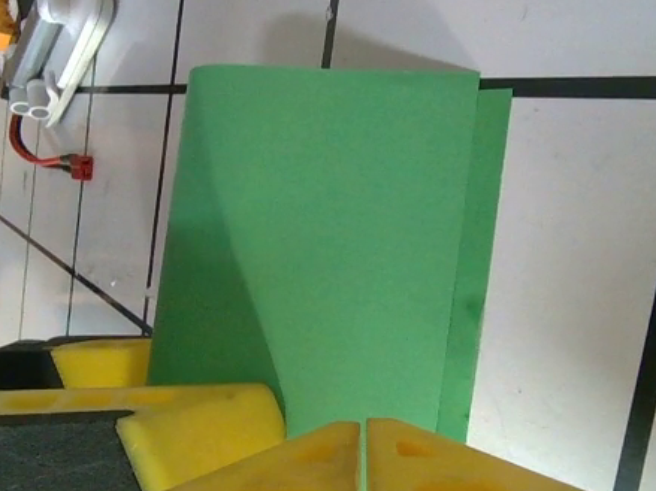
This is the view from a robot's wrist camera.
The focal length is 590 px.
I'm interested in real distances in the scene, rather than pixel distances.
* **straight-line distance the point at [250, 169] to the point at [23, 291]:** 33.5 cm
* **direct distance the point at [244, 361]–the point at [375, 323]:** 3.5 cm
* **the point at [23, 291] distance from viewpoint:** 41.6 cm
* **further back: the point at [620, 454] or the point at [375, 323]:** The point at [375, 323]
